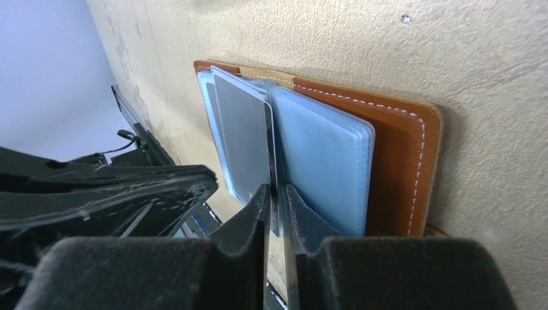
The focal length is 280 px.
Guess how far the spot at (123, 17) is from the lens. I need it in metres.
About 0.323 m
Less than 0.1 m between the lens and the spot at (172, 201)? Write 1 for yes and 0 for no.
0
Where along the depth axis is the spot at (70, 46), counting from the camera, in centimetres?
About 56.0 cm
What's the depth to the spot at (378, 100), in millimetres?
About 82 mm
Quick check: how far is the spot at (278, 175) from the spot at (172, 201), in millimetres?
About 64 mm
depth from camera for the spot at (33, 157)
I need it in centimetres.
About 14.4 cm
